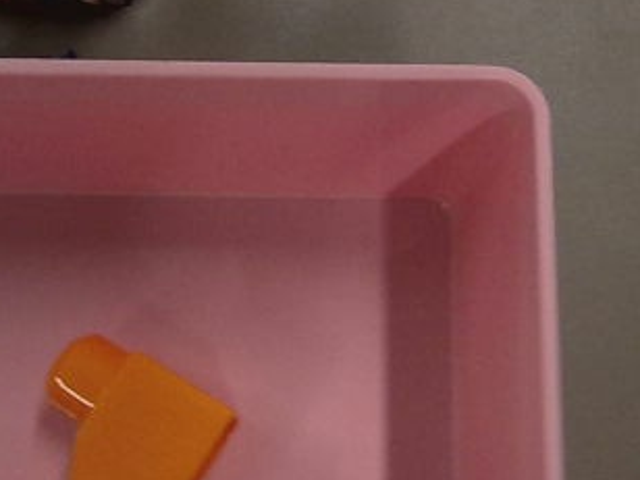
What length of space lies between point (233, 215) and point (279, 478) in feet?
0.303

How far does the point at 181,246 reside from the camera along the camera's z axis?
34.3cm

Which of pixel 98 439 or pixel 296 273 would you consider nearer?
pixel 98 439

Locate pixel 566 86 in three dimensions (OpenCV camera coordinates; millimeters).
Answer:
(93, -58, 359)

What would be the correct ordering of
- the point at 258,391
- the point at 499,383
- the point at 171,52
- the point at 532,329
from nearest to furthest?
the point at 532,329, the point at 499,383, the point at 258,391, the point at 171,52

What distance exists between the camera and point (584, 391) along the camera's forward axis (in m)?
0.335

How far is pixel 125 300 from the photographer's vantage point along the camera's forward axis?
33.9 cm

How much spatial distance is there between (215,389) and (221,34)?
13.2 cm

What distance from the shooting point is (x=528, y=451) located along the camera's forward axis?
0.803ft

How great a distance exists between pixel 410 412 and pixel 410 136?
10.0cm

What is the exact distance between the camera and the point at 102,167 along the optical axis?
0.322 m

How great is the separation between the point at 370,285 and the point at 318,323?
23 millimetres

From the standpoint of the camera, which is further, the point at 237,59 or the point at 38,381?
the point at 237,59

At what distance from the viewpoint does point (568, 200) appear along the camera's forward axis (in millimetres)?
350

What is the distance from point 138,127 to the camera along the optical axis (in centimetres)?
28.6

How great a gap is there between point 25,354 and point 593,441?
7.74 inches

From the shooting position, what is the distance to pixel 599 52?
1.189 ft

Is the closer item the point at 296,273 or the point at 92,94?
the point at 92,94

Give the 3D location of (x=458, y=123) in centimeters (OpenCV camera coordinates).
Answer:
(4.0, -3.4, 27.8)

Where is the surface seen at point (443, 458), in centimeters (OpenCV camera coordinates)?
(4.2, 7.3, 32.8)

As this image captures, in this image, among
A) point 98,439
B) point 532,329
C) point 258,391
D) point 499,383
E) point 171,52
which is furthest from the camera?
point 171,52

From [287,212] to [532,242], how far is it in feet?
0.396

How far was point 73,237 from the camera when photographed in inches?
13.55
